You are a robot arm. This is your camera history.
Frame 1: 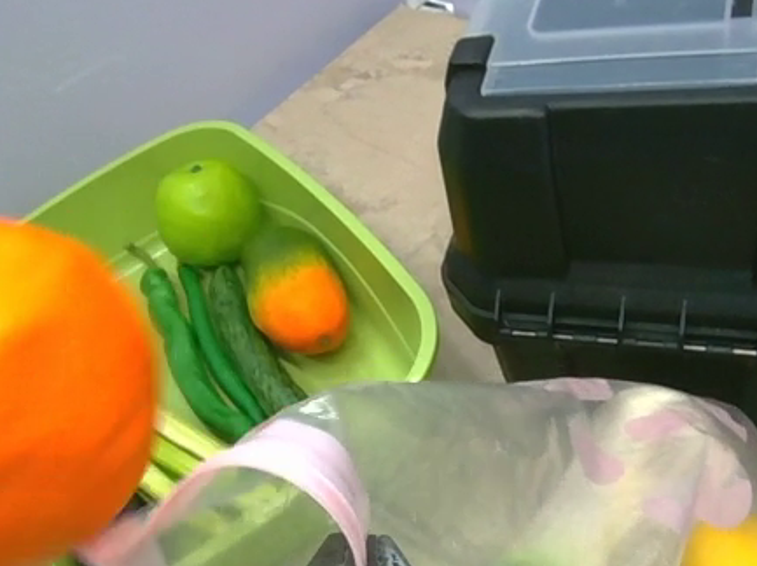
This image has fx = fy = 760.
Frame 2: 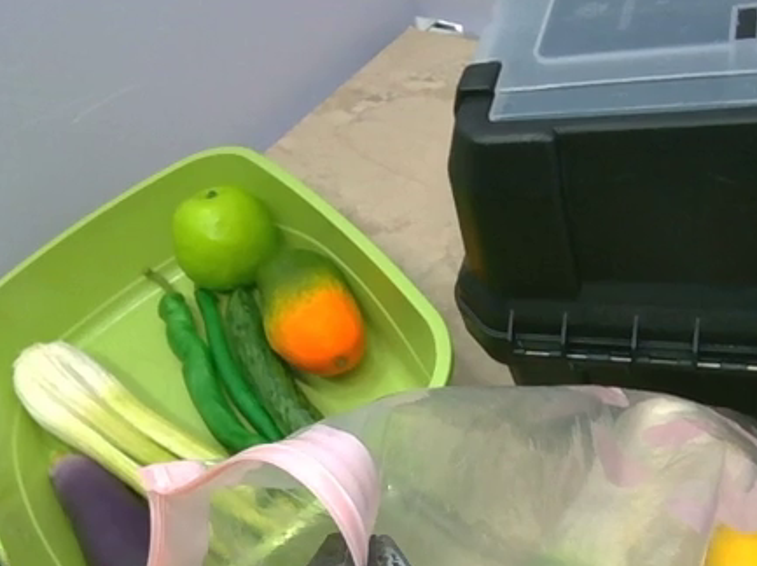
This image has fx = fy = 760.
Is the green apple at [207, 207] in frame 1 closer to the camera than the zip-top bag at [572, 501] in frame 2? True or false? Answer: false
